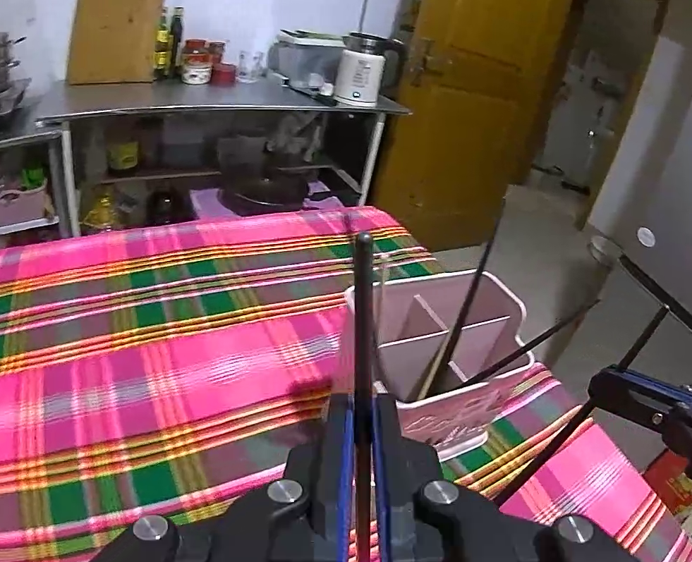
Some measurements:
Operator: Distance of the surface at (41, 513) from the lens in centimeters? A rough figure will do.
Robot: 24 cm
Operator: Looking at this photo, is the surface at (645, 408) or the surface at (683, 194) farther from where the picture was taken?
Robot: the surface at (683, 194)
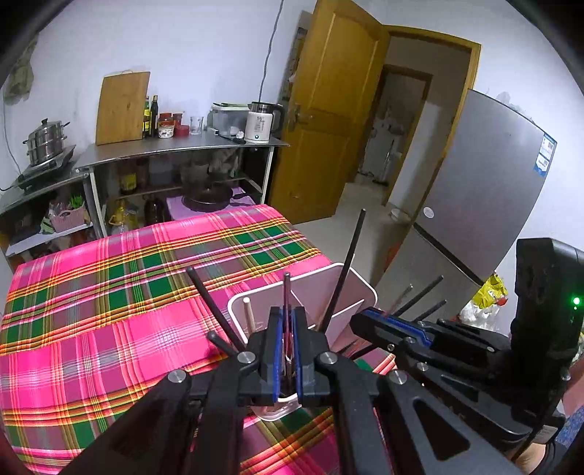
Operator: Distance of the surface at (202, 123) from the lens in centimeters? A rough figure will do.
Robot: 120 cm
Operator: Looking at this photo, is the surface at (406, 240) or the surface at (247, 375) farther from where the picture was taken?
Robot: the surface at (406, 240)
